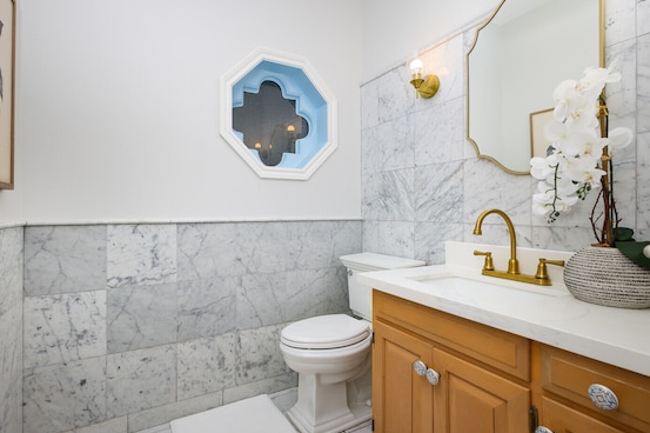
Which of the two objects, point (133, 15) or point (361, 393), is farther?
point (361, 393)

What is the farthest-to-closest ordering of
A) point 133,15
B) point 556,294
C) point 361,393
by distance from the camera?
1. point 361,393
2. point 133,15
3. point 556,294

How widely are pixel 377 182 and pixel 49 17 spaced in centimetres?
204

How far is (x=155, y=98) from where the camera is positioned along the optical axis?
177 centimetres

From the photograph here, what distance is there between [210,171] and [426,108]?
4.34 ft

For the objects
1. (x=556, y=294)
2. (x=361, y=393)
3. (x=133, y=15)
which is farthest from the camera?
(x=361, y=393)

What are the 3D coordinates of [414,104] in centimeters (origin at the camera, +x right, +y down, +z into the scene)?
(54, -69, 202)

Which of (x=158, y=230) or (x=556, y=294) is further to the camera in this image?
(x=158, y=230)

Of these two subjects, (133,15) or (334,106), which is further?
(334,106)

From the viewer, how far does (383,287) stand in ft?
4.56

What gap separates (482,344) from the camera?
1042 mm

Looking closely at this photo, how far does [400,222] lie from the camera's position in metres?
2.15

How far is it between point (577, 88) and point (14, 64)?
2.18 meters

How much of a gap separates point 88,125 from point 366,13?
2.01 meters

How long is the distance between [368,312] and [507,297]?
3.01ft

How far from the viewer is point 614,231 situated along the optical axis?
1167 mm

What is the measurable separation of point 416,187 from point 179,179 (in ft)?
4.59

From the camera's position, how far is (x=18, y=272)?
1.42 m

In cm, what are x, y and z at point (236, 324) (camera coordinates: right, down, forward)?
(-54, 65, 200)

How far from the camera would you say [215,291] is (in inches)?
76.1

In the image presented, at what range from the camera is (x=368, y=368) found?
77.8 inches

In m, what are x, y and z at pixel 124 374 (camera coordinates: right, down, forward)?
(-1.06, 0.83, 1.70)

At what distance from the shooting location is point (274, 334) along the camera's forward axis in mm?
2114
